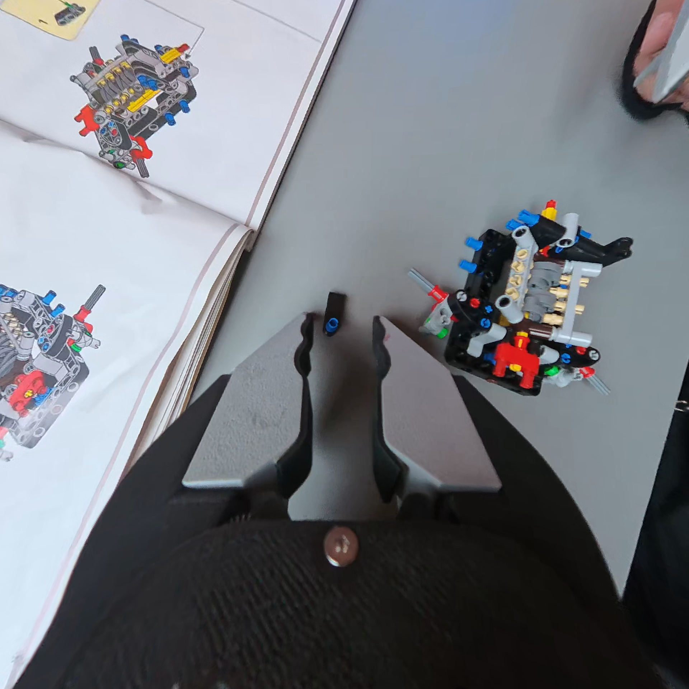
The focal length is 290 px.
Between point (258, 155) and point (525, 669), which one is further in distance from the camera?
point (258, 155)

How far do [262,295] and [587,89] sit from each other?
0.288 m

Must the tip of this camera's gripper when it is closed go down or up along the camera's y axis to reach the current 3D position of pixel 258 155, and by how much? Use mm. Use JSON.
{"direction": "up", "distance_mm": 88}

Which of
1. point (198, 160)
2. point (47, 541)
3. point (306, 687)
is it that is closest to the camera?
point (306, 687)

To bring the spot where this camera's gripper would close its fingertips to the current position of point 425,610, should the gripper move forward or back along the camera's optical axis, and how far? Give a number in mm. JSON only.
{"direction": "back", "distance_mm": 109}

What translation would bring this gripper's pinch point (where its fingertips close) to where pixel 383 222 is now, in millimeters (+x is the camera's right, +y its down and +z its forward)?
(23, -57, 19)

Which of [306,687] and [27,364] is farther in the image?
[27,364]

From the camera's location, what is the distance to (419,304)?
6.59 inches

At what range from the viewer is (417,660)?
39 millimetres

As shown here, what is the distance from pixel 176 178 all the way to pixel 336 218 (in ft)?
0.275

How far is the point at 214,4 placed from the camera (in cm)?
16.6

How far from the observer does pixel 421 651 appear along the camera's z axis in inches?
1.55

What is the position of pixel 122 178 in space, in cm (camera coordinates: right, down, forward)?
(-10.2, -7.7, 13.3)

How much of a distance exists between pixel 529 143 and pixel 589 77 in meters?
0.088

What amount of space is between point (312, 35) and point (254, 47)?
37 mm

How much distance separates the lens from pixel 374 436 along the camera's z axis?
0.250 ft

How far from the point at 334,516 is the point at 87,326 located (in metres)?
0.141

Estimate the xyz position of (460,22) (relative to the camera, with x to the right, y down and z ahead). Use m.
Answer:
(0.081, -0.226, 0.204)

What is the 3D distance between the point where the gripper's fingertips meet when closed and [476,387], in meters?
0.087

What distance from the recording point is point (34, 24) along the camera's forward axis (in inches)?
5.66

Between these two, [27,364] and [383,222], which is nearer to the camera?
[27,364]

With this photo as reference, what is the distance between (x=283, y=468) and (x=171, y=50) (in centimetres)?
22.2

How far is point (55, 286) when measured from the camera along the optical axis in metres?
0.125

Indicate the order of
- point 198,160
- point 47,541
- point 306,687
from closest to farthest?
point 306,687 → point 47,541 → point 198,160

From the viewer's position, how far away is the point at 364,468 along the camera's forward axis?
0.486 ft

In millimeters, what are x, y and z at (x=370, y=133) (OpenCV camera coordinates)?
(16, -130, 178)

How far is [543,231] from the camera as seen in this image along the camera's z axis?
145 mm
